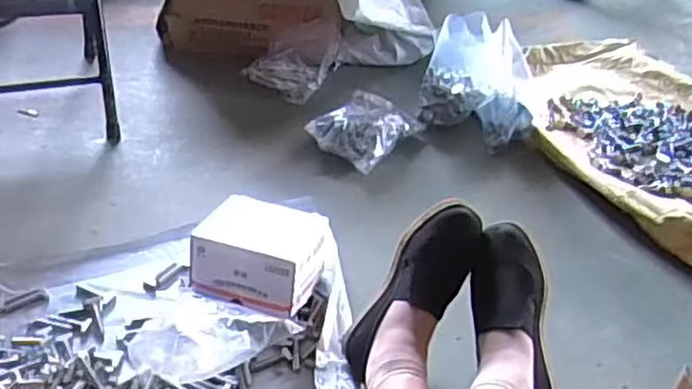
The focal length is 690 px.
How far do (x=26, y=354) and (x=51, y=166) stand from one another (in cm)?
41.1

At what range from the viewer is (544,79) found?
1531 millimetres

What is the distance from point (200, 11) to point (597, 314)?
3.108 ft

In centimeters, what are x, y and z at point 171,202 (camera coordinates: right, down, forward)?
(-27.7, 1.2, 110.1)

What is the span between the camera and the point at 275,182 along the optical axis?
1.158m

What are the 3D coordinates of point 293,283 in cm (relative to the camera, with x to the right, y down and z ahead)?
(-6.6, 11.1, 86.7)

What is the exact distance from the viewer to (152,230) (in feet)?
3.441

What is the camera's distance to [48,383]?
2.491 feet

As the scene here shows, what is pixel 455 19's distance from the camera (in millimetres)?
1296

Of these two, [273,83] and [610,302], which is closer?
[610,302]

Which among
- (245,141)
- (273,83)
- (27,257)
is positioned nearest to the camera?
(27,257)

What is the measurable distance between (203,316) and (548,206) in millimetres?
657

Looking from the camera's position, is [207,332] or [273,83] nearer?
[207,332]

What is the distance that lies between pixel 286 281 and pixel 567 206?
1.835 ft

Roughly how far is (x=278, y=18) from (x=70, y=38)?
43.6 centimetres

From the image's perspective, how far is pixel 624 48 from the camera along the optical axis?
1.616 metres

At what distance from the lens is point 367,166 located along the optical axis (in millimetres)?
1190

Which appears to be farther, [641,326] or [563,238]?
[563,238]

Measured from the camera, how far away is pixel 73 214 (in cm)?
106.4

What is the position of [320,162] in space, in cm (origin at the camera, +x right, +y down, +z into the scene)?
(-4.4, -5.5, 119.8)

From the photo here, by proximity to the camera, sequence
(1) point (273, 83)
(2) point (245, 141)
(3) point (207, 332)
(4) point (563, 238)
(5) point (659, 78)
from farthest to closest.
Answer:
(5) point (659, 78) → (1) point (273, 83) → (2) point (245, 141) → (4) point (563, 238) → (3) point (207, 332)

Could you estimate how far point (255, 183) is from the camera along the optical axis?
1.153 metres

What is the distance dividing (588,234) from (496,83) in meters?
0.349
